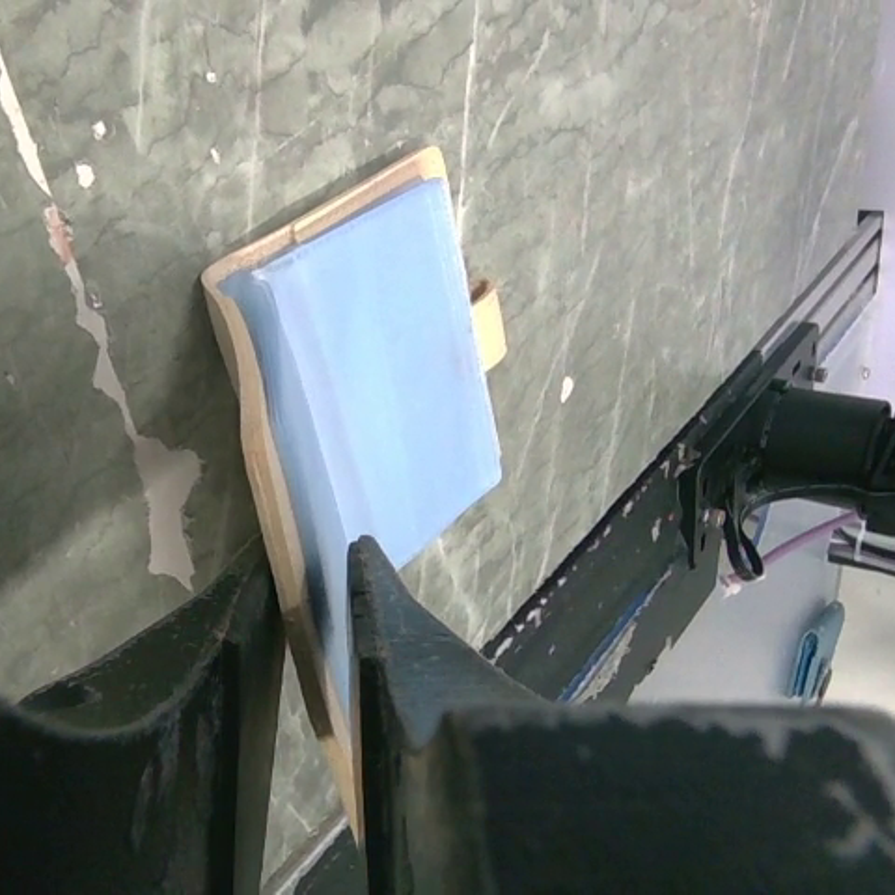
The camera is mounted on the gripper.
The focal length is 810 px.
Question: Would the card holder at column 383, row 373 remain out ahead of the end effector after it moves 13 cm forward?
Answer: Nope.

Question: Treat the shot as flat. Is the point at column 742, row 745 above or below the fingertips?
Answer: Below.

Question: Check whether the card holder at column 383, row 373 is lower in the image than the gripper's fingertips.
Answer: Nope.

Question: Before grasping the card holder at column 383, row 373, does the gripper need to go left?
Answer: Nope.

